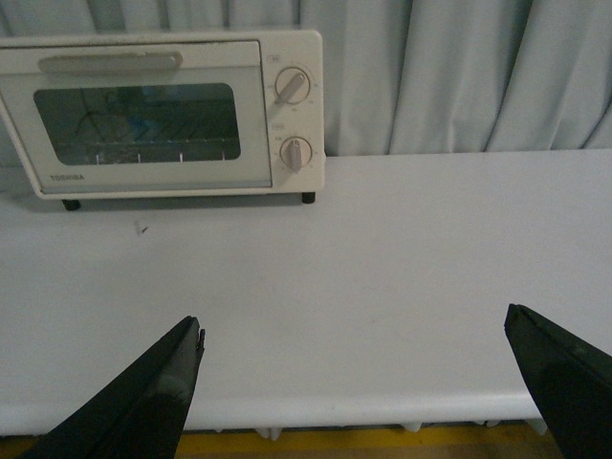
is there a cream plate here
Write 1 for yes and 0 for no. 0
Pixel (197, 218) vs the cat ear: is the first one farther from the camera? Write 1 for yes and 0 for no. no cat ear visible
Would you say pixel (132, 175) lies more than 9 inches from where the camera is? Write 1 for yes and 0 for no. 1
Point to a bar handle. (110, 64)
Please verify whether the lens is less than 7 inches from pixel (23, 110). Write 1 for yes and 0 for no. 0
